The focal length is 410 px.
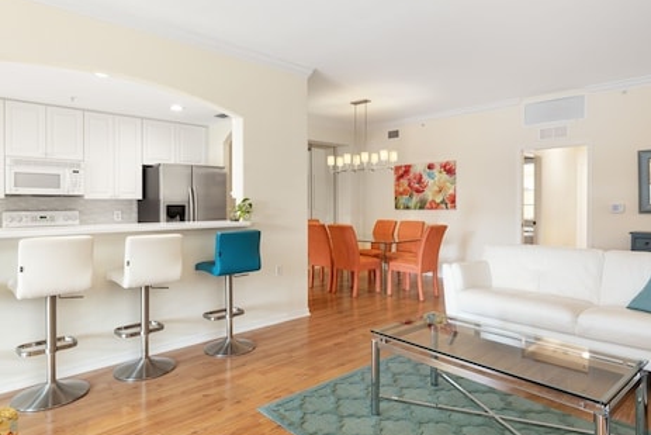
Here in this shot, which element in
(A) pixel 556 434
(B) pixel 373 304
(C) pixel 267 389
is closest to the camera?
(A) pixel 556 434

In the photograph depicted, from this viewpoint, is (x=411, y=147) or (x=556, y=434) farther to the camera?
(x=411, y=147)

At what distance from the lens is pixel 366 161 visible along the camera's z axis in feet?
18.6

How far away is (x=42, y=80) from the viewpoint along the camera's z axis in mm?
4174

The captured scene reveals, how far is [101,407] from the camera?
8.47 ft

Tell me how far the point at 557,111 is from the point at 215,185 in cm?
493

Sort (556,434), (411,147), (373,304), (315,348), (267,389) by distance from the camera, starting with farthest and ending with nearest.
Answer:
(411,147)
(373,304)
(315,348)
(267,389)
(556,434)

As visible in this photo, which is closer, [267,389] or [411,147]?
[267,389]

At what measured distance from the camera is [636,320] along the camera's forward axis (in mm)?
2713

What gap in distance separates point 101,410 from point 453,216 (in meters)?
5.47

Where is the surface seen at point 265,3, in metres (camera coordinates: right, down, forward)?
(-0.44, -1.57, 2.91)

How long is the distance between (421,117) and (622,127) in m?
2.84

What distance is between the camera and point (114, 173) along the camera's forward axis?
5657 millimetres

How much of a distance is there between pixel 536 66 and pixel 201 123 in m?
4.69

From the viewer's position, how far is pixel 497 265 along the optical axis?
3902mm

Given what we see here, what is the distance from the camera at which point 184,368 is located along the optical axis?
3.18 metres

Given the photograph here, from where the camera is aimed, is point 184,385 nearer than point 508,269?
Yes

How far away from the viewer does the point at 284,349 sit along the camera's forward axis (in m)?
3.55

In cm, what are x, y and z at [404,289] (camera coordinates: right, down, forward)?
(111, 100, 592)

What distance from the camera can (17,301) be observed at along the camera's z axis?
2777 mm

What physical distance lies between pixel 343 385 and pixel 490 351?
1.04m

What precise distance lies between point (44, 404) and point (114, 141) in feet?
13.0

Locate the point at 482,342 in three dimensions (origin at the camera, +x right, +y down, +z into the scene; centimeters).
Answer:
(91, 72, 245)
